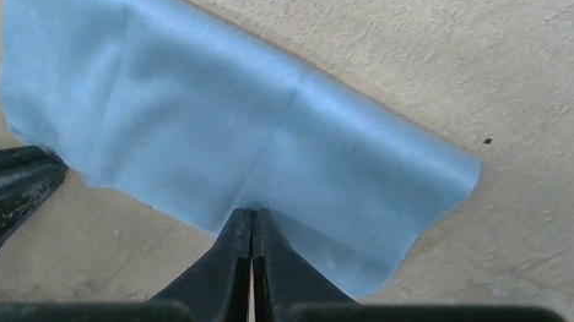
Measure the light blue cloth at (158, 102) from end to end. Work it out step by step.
True size ≈ 13.7 cm
Edge pixels: (2, 30), (426, 227)
Apparent size = √((426 - 2)² + (227 - 30)²) = 468 px
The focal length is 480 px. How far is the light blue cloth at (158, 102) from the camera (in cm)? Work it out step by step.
Depth = focal length × true size / apparent size = 480 × 13.7 / 468 = 14.1 cm
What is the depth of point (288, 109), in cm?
12.6
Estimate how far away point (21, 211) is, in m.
0.15
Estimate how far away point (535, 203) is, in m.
0.13
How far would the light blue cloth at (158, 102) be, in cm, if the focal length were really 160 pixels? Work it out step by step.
Depth = focal length × true size / apparent size = 160 × 13.7 / 468 = 4.7 cm
